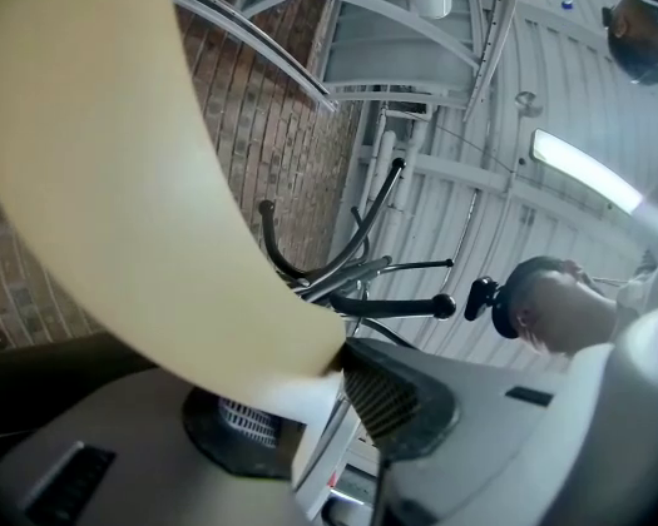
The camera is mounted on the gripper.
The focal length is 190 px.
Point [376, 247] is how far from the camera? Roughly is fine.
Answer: I'd estimate 136 centimetres.
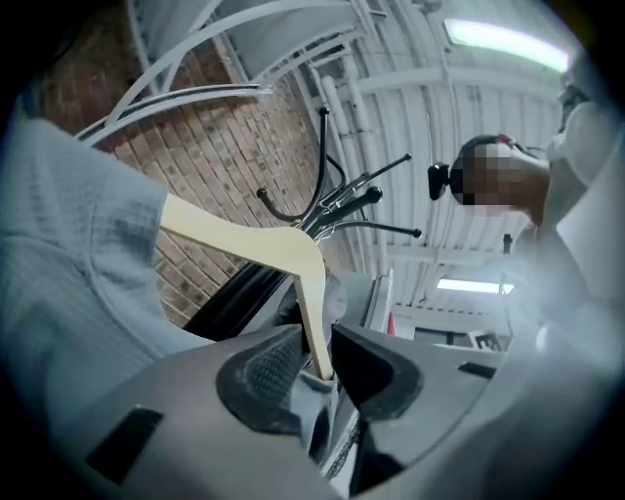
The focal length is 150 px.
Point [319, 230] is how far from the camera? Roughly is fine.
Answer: I'd estimate 25 centimetres.
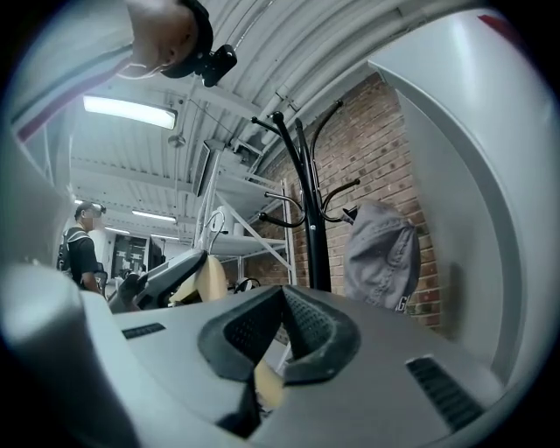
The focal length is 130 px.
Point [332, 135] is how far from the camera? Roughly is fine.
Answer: I'd estimate 91 centimetres.
